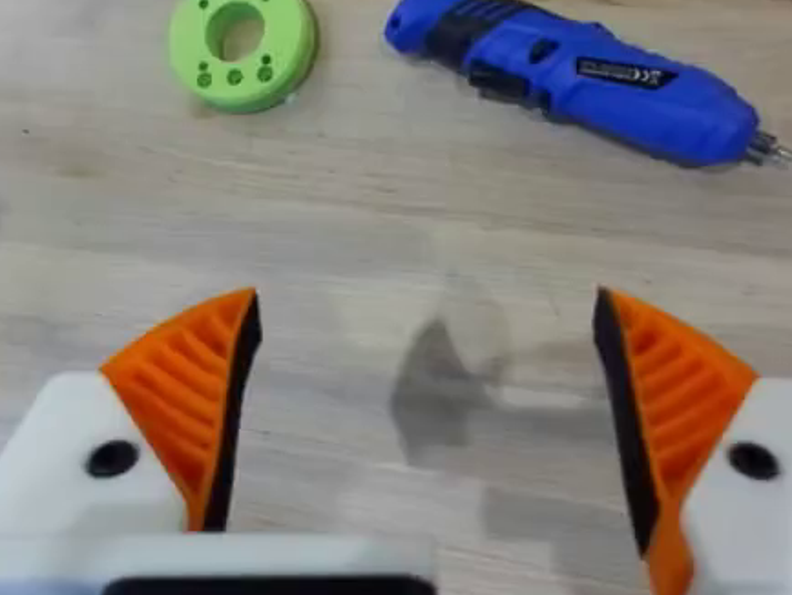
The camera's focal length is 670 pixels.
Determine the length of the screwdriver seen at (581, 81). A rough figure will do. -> 0.22 metres
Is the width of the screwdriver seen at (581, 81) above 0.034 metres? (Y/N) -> Y
